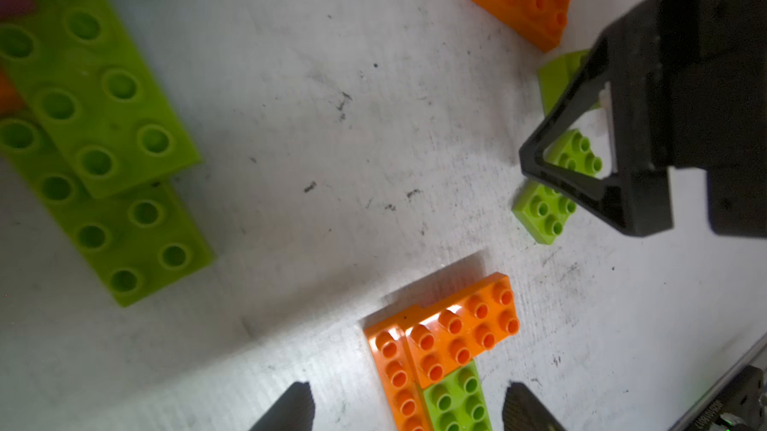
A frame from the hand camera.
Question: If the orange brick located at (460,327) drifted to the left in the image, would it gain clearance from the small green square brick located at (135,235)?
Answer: No

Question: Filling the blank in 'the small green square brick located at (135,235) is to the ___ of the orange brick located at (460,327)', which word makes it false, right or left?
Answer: Right

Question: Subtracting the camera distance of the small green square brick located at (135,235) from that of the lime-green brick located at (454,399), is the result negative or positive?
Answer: Positive

